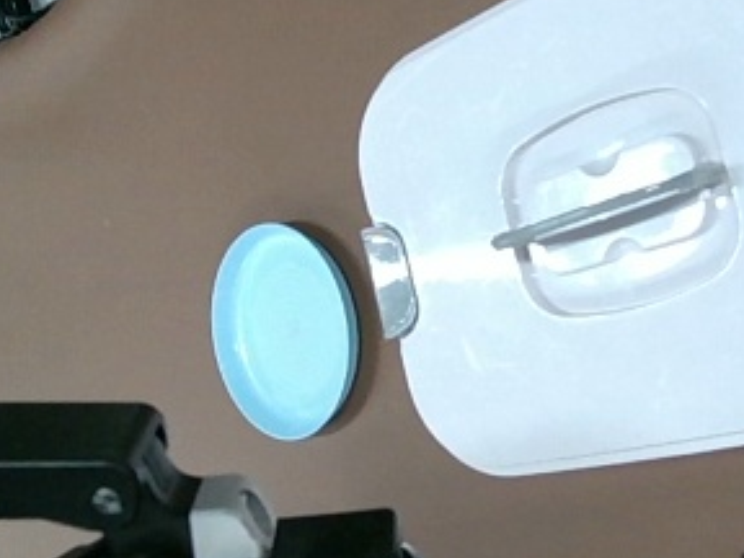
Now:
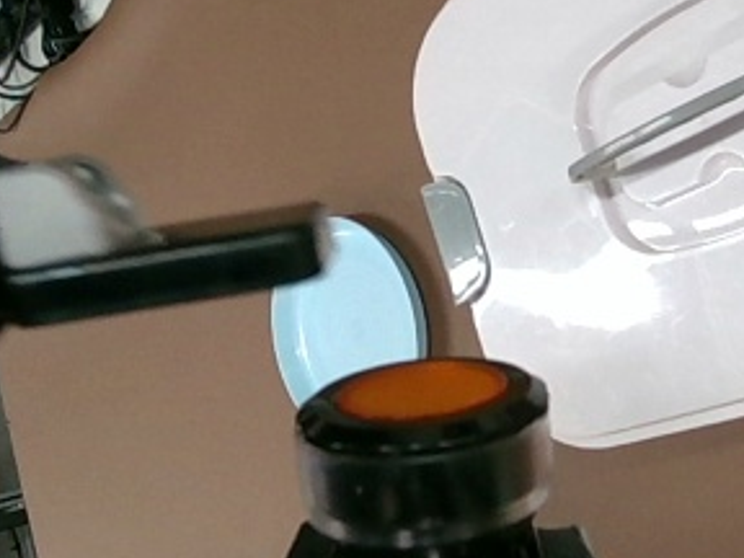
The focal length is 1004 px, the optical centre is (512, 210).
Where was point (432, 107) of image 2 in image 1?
[376, 158]
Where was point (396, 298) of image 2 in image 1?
[332, 308]
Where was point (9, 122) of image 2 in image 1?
out of view
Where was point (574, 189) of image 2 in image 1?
[497, 253]
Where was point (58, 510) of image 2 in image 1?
out of view
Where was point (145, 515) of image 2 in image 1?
hidden
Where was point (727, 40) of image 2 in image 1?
[636, 141]
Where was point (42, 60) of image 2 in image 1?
out of view
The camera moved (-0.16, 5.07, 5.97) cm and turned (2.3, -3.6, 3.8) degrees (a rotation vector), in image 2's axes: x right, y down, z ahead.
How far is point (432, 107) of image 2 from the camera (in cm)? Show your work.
Same point in image 1: (376, 158)
Lens distortion: small
Without the rotation = (376, 158) rotated by (-2.3, 3.6, -3.8) degrees = (438, 206)
Shift in y = 206 - 107 = 99 px
Pixels from centre = 206 - 210 = -4 px
Depth = (focal length × move down - pixels from centre × move ahead) / shift = (1004 × 5.07 - (-4) × 5.97) / 99 = (5090.28 - (-23.88)) / 99 = 5114.16 / 99 = 51.7 cm
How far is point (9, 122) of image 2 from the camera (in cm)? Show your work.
Same point in image 1: out of view, so can't triangulate
Depth ≈ 121.4 cm
